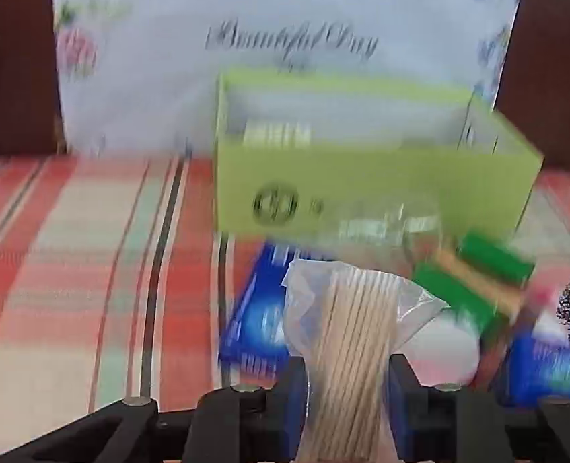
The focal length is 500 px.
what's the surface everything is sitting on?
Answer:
A table covered with a plaid cloth in red, cream and green with dark stripes.
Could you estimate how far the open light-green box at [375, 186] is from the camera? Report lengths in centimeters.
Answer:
39.2 cm
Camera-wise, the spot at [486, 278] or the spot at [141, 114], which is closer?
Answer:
the spot at [486, 278]
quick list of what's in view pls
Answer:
Open green box, wooden sticks in clear plastic, blue packages, green-and-tan block, clear plastic item, white rounded object, gripper fingers
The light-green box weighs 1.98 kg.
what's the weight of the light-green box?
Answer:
1.98 kg
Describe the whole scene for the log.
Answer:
A dark gripper is at the bottom of the view, with a bundle of thin wooden sticks in a clear plastic bag between its fingers. Behind it are assorted small items, including blue packages and a green-and-tan block, on a plaid cloth. An open light-green box sits at the back, in front of a white panel with script lettering.
